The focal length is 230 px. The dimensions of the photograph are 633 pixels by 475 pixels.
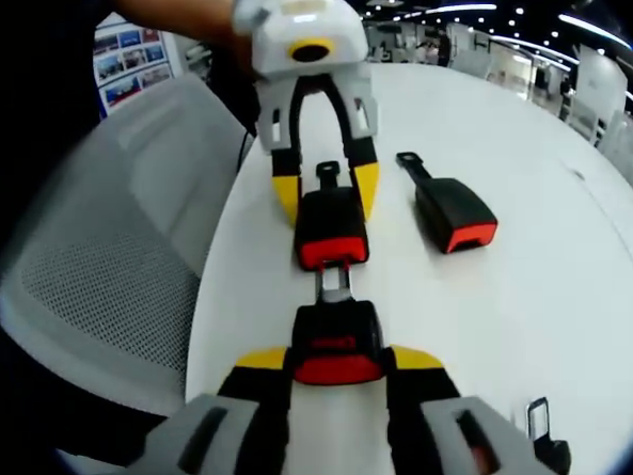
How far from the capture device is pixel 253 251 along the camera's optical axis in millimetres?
194

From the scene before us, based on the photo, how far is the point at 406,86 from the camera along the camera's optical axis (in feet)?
1.804

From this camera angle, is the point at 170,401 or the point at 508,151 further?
the point at 508,151

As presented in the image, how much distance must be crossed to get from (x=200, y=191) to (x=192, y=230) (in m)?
0.058

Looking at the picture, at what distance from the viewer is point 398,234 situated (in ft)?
0.580

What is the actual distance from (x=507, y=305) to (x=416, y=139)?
0.854 ft

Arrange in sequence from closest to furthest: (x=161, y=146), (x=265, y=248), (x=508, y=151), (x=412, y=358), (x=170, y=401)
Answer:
(x=412, y=358)
(x=170, y=401)
(x=265, y=248)
(x=161, y=146)
(x=508, y=151)

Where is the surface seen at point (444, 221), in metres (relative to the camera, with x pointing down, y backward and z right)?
(-0.012, -0.142, 0.091)

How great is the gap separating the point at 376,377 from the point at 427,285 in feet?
0.250

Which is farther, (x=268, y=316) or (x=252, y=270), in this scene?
(x=252, y=270)

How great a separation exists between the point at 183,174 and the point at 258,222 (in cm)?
13.8

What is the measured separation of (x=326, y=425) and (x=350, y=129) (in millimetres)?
201

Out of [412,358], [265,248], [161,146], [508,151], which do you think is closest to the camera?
[412,358]

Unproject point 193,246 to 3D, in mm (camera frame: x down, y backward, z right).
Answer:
(8, -238, -145)

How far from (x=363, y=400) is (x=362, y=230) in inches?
4.33

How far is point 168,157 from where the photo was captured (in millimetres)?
232

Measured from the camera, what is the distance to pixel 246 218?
0.745 ft

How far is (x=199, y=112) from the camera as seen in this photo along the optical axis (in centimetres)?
28.6

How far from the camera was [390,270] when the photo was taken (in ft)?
0.512

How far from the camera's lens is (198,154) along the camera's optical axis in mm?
276

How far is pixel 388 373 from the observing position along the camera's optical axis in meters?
0.087

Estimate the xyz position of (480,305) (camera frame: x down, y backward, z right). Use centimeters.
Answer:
(4.7, -12.1, 11.4)

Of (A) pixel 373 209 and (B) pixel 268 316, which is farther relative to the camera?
(A) pixel 373 209
